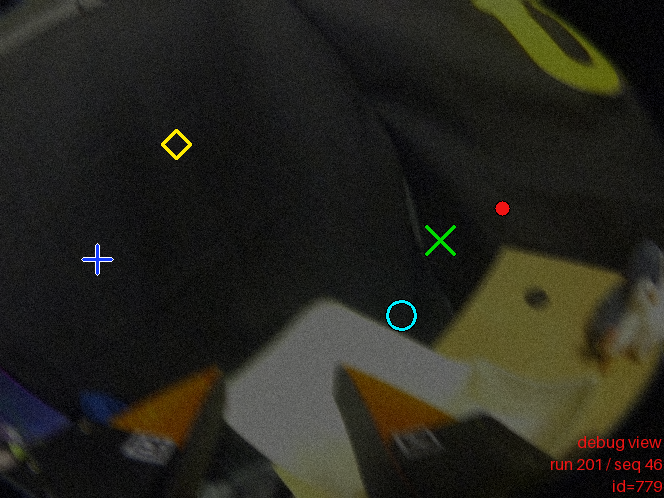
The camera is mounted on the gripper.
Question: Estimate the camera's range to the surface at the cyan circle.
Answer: 960 mm

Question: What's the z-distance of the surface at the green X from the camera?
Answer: 946 mm

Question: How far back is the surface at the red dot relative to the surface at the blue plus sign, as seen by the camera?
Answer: 236 mm

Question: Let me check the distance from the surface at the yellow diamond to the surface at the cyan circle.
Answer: 912 mm

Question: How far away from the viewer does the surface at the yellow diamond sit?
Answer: 494 mm

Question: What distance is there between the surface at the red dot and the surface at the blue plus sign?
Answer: 1003 mm

